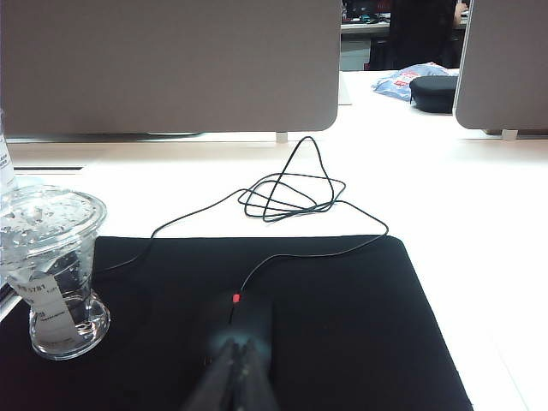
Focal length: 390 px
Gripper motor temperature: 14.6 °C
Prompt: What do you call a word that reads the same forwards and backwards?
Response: A word that reads the same in both directions is called a palindrome.

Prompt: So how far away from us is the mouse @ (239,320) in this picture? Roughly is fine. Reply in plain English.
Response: 279 mm or so.

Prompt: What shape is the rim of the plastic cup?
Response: Round.

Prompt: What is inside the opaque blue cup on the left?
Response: The cup is clear, not blue.

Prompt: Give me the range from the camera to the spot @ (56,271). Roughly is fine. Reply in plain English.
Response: The depth is 248 mm.

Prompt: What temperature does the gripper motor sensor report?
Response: 14.6 °C

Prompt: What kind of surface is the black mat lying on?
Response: A white desk or tabletop.

